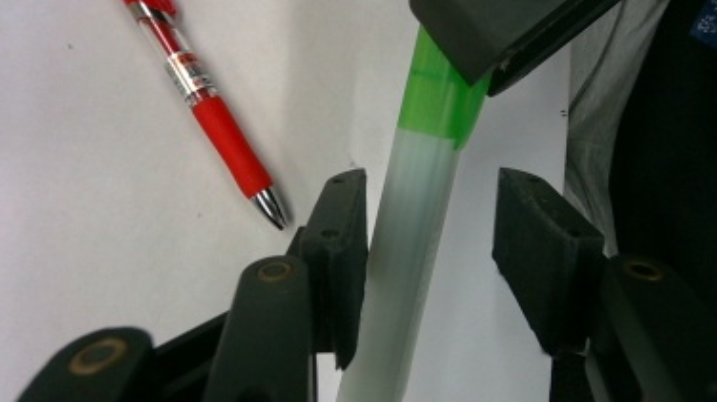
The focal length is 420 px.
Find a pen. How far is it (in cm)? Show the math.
Pixel: (180, 67)
Edge pixels: (179, 91), (206, 74)
Apparent size = sqrt((206 - 179)**2 + (91 - 74)**2) = 32 px
Actual size ~ 1.2 cm
Depth = focal length * actual size / apparent size = 420 * 1.2 / 32 = 15.8 cm
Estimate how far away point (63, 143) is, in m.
0.15
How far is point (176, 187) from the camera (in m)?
0.16
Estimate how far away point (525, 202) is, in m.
0.09
